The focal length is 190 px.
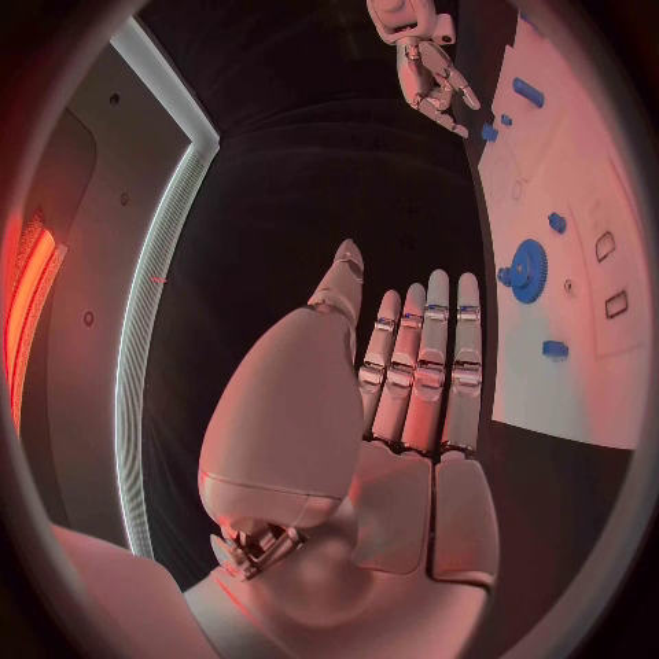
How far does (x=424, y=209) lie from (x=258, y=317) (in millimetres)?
698

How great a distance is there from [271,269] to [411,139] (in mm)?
802

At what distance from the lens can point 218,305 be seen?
764 mm

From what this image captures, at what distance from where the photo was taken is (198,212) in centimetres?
102.7

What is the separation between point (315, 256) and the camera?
663mm

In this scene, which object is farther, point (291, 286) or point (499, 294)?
point (291, 286)

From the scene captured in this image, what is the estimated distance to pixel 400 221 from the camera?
59.9cm

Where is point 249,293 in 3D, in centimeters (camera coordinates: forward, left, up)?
(72.2, 34.8, 12.3)

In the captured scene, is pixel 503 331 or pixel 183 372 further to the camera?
pixel 183 372

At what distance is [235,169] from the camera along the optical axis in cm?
99.5

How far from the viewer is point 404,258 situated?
57.1cm

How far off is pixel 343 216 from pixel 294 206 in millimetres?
242

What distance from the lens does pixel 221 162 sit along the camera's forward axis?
43.32 inches

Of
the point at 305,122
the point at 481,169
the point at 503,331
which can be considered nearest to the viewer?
the point at 503,331

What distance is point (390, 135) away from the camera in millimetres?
692

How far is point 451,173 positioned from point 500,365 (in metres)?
0.704

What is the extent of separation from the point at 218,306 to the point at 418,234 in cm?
85.2

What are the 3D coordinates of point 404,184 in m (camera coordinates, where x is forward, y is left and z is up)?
(0.623, -0.275, 0.458)

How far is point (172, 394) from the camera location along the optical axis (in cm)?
76.5

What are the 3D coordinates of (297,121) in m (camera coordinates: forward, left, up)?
(0.922, 0.240, 1.093)

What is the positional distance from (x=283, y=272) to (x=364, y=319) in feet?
1.122

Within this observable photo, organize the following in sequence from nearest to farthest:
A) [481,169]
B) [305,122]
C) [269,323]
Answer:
[481,169], [269,323], [305,122]

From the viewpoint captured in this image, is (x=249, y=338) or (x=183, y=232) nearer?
(x=249, y=338)
